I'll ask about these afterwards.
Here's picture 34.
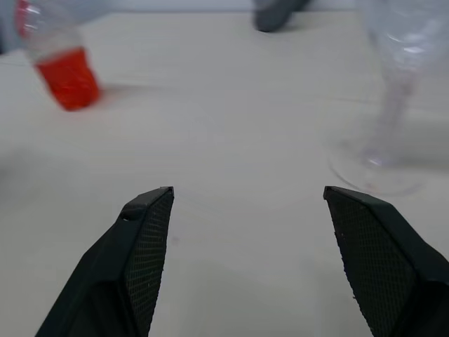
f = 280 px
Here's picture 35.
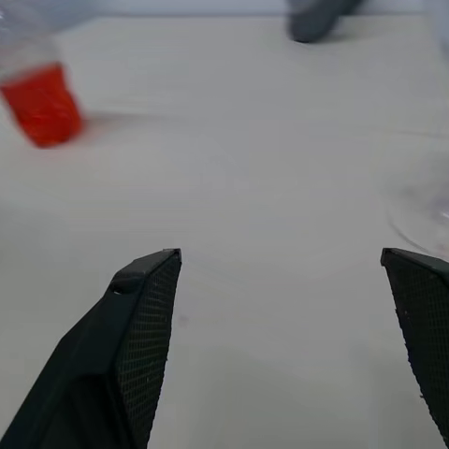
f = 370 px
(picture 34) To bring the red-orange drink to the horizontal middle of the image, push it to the right.
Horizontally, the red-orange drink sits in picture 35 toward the left.
